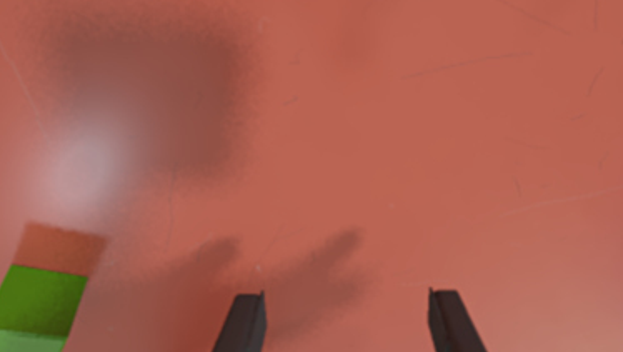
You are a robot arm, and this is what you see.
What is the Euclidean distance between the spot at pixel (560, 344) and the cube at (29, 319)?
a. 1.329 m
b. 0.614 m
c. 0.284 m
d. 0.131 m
c
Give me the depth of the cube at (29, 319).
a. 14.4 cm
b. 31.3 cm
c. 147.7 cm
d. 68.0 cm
a
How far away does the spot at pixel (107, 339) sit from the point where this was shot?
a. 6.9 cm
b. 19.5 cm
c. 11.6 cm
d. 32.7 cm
b
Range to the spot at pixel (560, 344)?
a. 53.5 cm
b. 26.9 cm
b
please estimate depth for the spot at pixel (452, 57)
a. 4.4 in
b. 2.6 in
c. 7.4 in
a
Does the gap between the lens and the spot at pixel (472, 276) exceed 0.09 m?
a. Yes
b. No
a
